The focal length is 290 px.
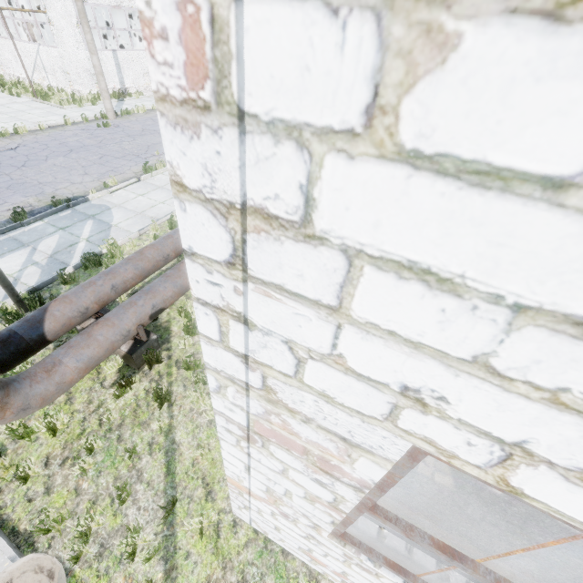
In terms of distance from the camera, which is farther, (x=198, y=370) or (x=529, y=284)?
(x=198, y=370)

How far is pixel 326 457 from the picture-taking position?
5.45 feet

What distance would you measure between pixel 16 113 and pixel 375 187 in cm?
2533

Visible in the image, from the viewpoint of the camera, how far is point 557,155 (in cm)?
51

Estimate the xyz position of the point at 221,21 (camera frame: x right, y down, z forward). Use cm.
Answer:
(-15, -58, 63)

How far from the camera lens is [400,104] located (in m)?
0.57

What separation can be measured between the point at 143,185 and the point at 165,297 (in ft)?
26.9

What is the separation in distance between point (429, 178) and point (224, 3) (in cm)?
56

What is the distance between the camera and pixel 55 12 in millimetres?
18141

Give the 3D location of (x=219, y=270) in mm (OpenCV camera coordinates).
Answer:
(-275, -82, 1119)

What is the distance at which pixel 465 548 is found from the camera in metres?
1.82

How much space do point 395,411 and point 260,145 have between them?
3.42 ft

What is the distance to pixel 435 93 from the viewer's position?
54 centimetres

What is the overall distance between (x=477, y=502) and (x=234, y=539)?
3266mm

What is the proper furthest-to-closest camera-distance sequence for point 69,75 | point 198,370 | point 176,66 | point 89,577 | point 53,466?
point 69,75 > point 198,370 > point 53,466 > point 89,577 > point 176,66

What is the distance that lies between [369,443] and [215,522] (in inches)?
153

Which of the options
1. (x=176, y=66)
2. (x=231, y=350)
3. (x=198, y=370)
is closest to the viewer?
(x=176, y=66)

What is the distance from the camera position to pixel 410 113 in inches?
22.5

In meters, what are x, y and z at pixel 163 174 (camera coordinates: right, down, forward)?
(-5.51, -5.04, 12.55)

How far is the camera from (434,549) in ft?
5.98

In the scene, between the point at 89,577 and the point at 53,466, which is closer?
the point at 89,577

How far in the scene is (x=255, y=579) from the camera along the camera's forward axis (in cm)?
365

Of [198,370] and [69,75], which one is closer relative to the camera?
[198,370]
